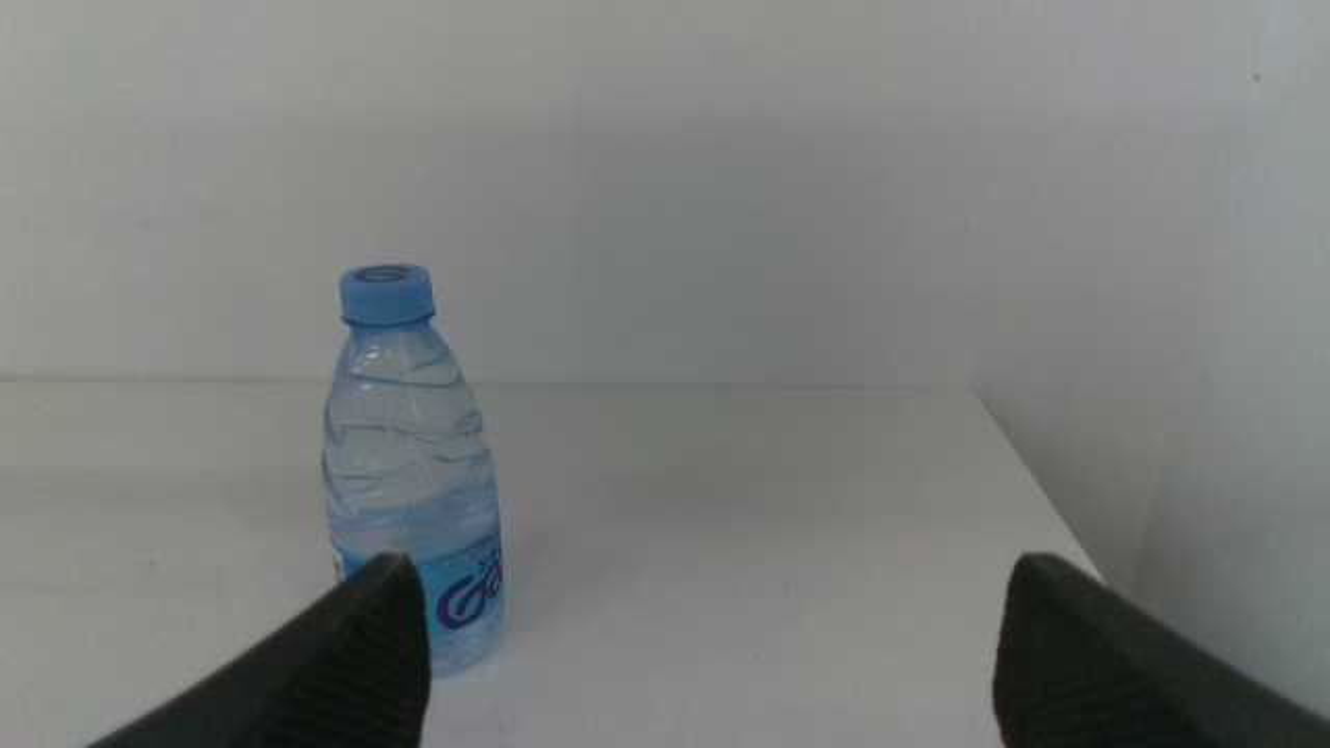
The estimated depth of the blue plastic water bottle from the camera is 34.3 cm.
